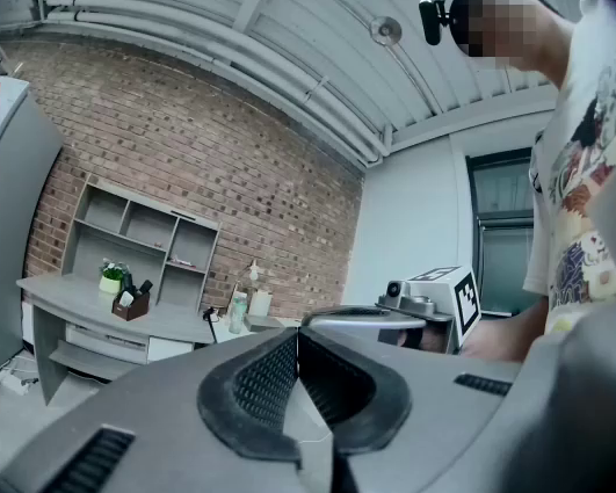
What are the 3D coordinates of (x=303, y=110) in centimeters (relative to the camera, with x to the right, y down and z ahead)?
(-2.7, -124.3, 136.3)

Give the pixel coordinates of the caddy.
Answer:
(131,302)

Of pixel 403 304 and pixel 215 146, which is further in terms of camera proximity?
pixel 215 146

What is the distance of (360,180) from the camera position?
2073mm

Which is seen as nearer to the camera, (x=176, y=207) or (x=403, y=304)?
(x=403, y=304)

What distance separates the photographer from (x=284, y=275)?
4.769ft

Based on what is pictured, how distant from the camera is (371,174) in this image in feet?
6.754

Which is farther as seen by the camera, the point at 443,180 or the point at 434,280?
the point at 443,180

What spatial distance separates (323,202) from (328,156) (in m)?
0.545

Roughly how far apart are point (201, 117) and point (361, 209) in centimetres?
184.7

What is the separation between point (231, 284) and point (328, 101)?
5.396 ft

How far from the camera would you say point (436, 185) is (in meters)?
1.424

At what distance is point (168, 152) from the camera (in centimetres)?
89.1

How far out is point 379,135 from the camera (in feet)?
5.969

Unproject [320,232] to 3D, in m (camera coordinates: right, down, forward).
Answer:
(0.123, -0.135, 1.680)

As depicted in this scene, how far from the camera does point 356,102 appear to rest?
150.5 cm

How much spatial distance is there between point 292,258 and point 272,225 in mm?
335

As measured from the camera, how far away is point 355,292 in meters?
1.789
